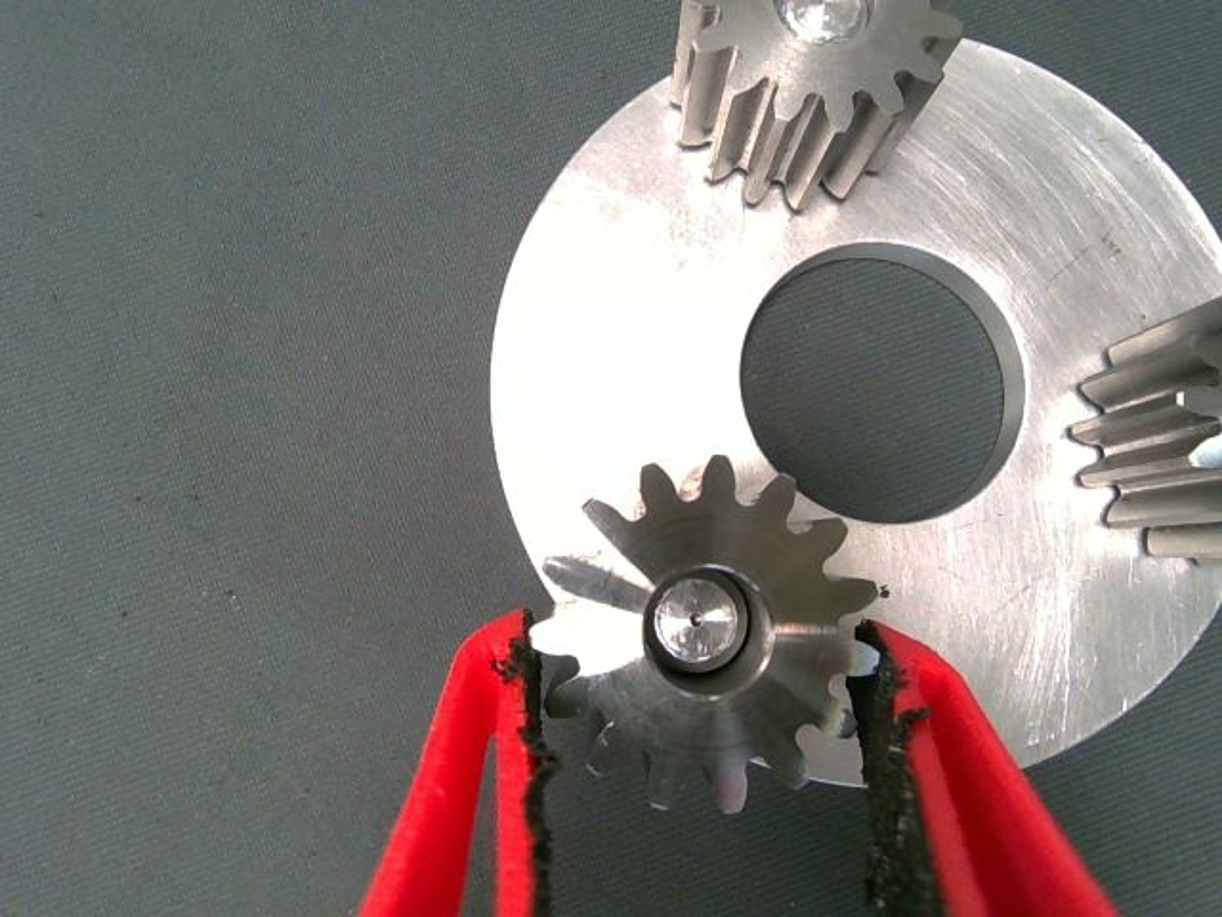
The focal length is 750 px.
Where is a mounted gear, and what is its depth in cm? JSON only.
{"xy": [804, 90], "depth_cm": 10.7}
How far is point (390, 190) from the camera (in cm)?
13.9
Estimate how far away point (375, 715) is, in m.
0.13
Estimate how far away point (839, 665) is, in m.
0.09
